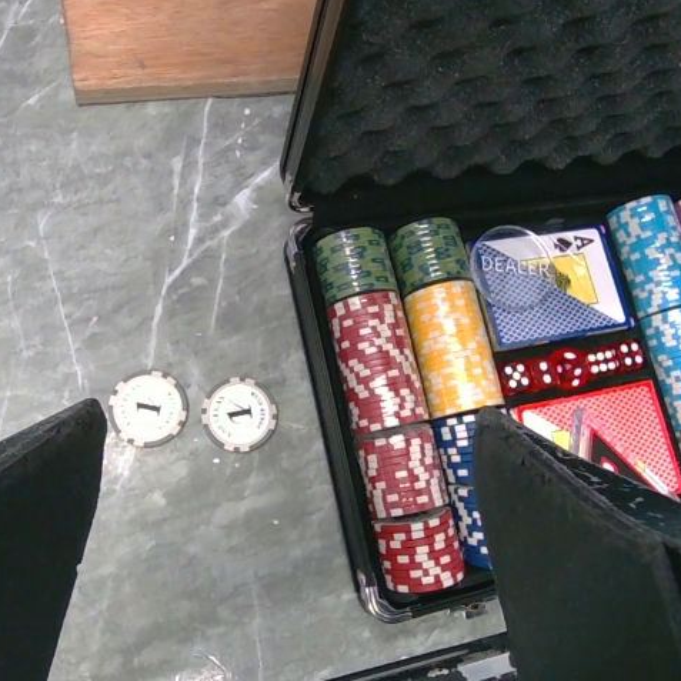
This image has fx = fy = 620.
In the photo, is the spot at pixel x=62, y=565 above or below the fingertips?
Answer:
below
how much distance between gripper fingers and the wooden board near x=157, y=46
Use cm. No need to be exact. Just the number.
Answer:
30
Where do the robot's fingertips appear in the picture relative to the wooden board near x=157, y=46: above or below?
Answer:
below
